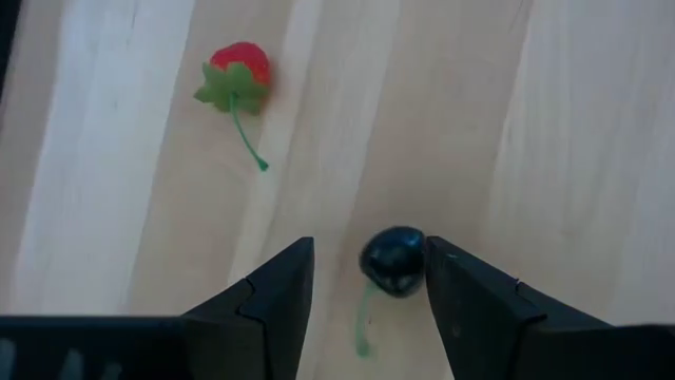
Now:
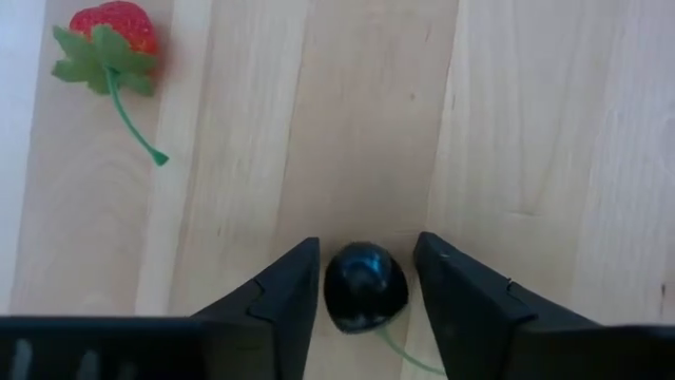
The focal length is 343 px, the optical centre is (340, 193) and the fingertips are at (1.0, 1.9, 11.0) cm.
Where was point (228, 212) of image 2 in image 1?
[310, 213]
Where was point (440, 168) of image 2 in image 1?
[494, 191]
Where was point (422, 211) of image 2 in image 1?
[475, 227]
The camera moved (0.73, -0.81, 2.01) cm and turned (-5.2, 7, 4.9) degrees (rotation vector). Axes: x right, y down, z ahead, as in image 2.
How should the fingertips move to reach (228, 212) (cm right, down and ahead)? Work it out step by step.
Same point in image 1: (310, 213)
Lens distortion: small
With the camera's turn undone = (310, 213) rotated by (5.2, -7, -4.9) degrees = (268, 186)
Disparity in x = 268 - 228 = 40 px
Pixels from centre = 268 - 340 = -72 px
Depth = (focal length * move right - pixels from centre * move ahead) / disparity = (343 * 0.73 - (-72) * 2.01) / 40 = (250.39 - (-144.72)) / 40 = 395.11 / 40 = 9.9 cm
Right of the camera = (x - centre x) * depth / focal length = (228 - 340) * 9.9 / 343 = -3.2 cm
Down from the camera = (y - centre y) * depth / focal length = (212 - 193) * 9.9 / 343 = 0.5 cm
From the fingertips = (right, down, depth) - fingertips = (-3.2, 0.5, 9.9) - (1.0, 1.9, 11.0) = (-4.2, -1.4, -1.1) cm
If I closed now, would that point be between the fingertips? maybe
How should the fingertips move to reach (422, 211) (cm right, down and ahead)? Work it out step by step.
Same point in image 1: (475, 227)
Lens distortion: small
With the camera's turn undone = (475, 227) rotated by (5.2, -7, -4.9) degrees = (429, 186)
Disparity in y = 186 - 211 = -25 px
Pixels from centre = 186 - 193 = -7 px
Depth = (focal length * move down - pixels from centre * move ahead) / disparity = (343 * (-0.81) - (-7) * 2.01) / (-25) = (-277.83 - (-14.07)) / (-25) = -263.76 / (-25) = 10.6 cm
Right of the camera = (x - centre x) * depth / focal length = (422 - 340) * 10.6 / 343 = 2.5 cm
Down from the camera = (y - centre y) * depth / focal length = (211 - 193) * 10.6 / 343 = 0.6 cm
From the fingertips = (right, down, depth) - fingertips = (2.5, 0.6, 10.6) - (1.0, 1.9, 11.0) = (1.5, -1.3, -0.4) cm
If I closed now, would that point be between the fingertips? maybe
